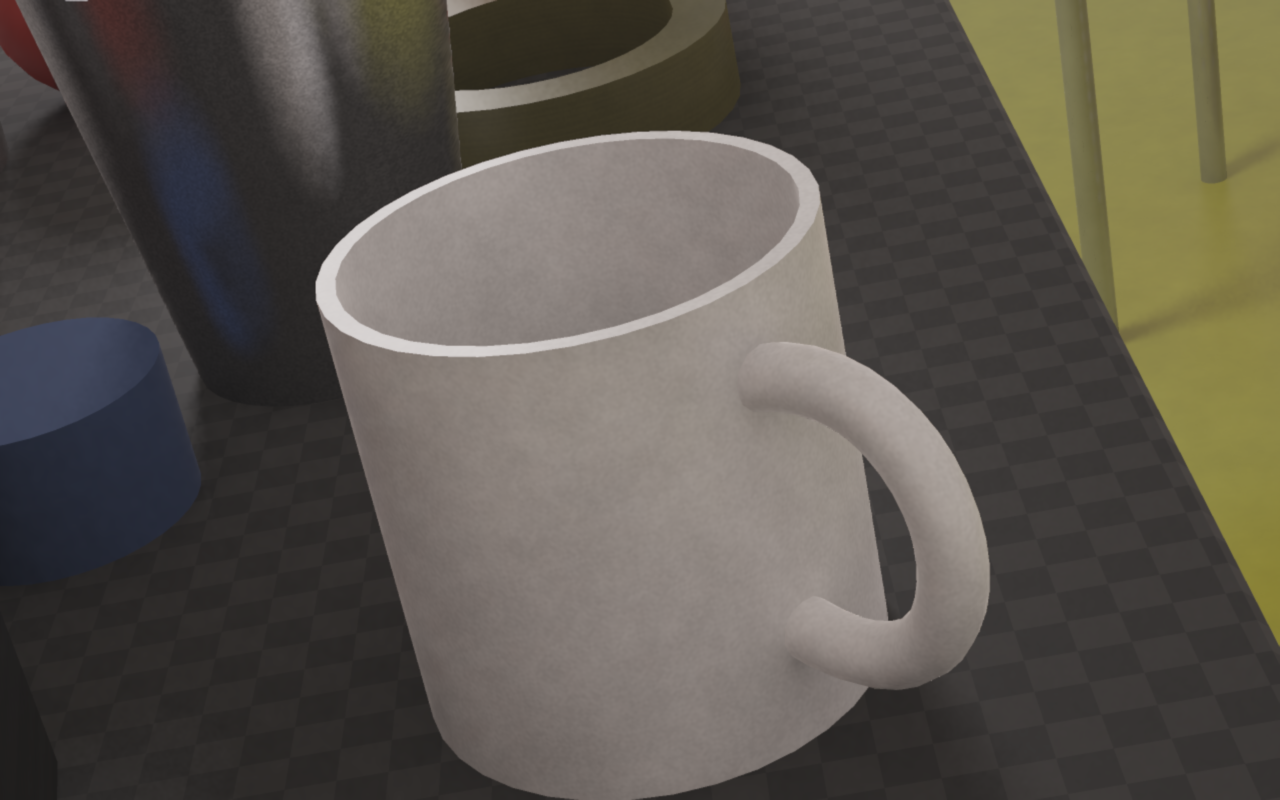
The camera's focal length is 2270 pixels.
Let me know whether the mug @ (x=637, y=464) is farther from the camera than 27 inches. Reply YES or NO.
NO

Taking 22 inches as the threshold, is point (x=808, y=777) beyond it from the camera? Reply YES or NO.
NO

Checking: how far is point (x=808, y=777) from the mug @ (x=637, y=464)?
2.3 inches

